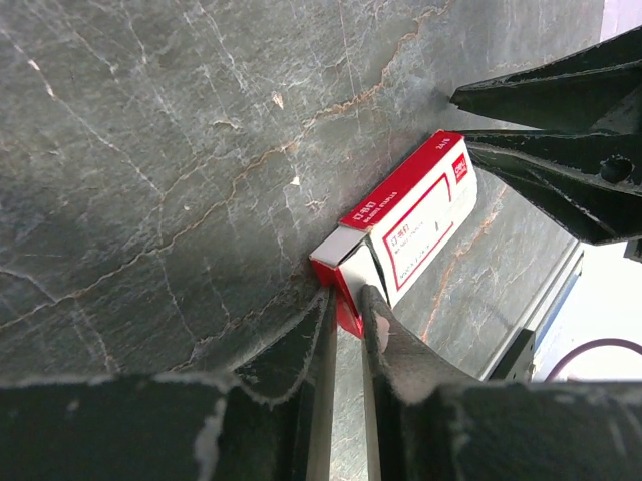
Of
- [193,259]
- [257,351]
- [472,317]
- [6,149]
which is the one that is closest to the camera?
[6,149]

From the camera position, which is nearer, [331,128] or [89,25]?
[89,25]

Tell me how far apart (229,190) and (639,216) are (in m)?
0.139

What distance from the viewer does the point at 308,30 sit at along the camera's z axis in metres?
0.125

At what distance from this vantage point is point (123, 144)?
94 millimetres

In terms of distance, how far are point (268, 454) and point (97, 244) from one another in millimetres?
72

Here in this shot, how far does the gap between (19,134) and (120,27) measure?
29mm

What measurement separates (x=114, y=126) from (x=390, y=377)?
0.243 feet

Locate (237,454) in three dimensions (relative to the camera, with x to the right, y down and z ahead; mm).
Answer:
(-6, 15, 32)

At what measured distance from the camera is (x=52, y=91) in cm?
8.4

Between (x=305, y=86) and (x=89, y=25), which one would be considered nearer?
(x=89, y=25)

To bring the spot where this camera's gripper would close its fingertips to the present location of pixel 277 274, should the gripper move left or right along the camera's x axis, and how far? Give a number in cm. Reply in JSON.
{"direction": "left", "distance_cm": 2.2}

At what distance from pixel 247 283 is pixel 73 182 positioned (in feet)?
0.173

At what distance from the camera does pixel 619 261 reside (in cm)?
49.3

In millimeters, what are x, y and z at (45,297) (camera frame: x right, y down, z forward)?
(-54, 11, 89)

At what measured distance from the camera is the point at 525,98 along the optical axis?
16.6cm

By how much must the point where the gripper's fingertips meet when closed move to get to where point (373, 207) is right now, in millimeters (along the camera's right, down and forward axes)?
(10, -31, 4)

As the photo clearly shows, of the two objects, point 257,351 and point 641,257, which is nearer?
point 257,351

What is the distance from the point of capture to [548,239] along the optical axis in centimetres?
37.1

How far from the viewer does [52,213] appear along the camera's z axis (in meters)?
0.088

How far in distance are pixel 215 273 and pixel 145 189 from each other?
2.9 centimetres

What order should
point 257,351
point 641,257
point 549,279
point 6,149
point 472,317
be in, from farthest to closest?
point 549,279 > point 472,317 > point 641,257 > point 257,351 > point 6,149

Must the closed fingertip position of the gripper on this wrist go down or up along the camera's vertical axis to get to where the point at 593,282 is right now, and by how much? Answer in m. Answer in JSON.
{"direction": "down", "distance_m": 0.034}

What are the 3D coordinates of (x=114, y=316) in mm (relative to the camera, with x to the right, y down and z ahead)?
(-46, 17, 101)

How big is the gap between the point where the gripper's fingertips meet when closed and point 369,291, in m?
0.016

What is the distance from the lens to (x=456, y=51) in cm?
18.8

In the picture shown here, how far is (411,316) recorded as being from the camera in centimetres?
20.6
